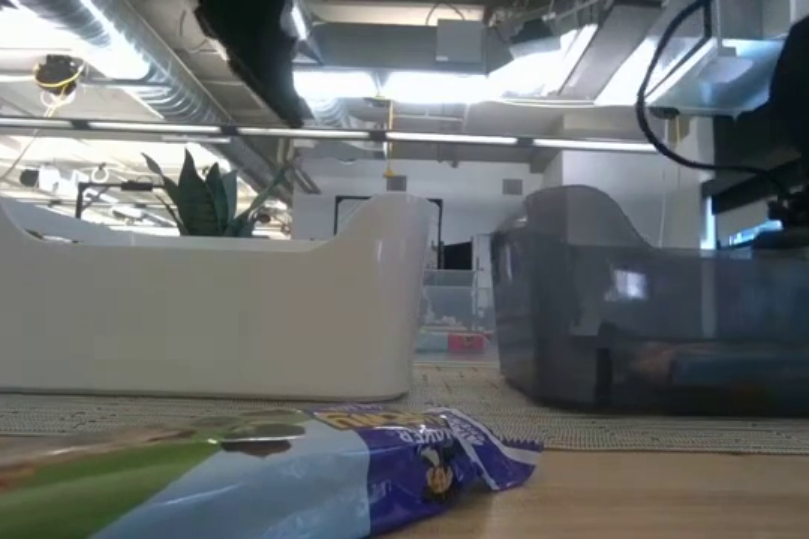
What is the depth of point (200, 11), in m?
0.304
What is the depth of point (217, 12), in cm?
30.9
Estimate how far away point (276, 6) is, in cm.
32.2
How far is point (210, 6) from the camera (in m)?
0.304
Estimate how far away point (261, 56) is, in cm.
33.2
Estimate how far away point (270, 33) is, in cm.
32.9
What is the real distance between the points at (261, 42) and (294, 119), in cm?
6.7
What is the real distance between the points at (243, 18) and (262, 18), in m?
0.013
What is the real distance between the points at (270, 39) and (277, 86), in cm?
3.0
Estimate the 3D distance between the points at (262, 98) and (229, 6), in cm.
8.3
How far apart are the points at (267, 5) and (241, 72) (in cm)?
7.7
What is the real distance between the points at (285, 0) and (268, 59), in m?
0.041
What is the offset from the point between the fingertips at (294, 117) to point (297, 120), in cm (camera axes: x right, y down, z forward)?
-0.3, -0.4, 2.0
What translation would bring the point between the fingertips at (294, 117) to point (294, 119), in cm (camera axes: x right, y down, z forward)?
-0.5, -0.5, 1.9
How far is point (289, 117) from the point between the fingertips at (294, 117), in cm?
2.1
